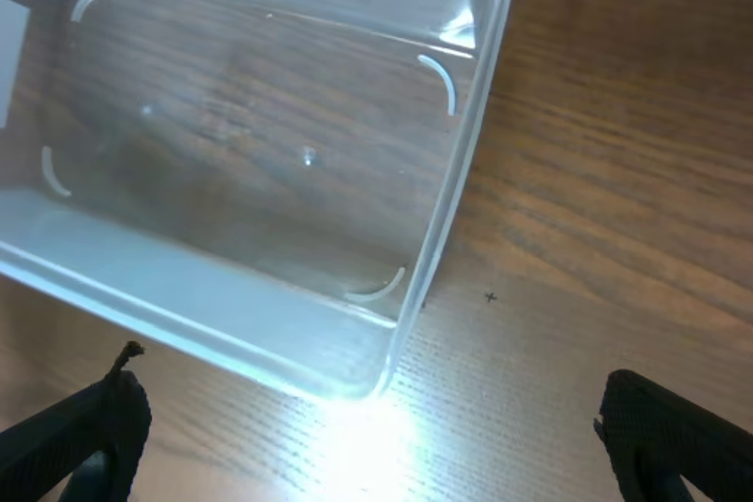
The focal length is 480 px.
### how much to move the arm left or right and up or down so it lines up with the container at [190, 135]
Left 12 centimeters, up 0 centimeters

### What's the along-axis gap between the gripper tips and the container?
23 centimeters

